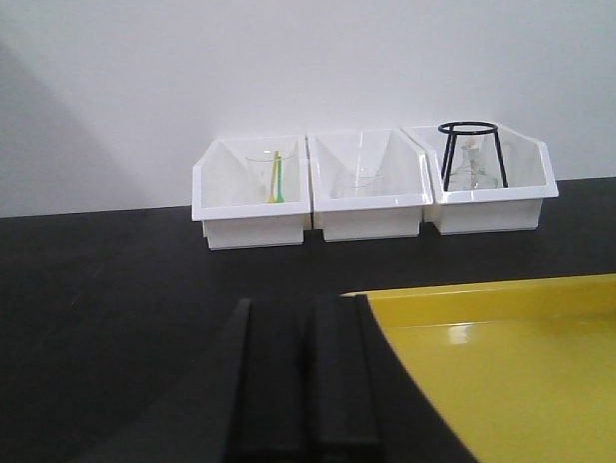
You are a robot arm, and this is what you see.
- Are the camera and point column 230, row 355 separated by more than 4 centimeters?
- yes
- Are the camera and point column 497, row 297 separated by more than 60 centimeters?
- no
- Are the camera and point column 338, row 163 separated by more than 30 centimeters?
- yes
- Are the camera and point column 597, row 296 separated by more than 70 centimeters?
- no
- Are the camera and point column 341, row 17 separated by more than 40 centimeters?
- yes
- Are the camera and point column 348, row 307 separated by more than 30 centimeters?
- no
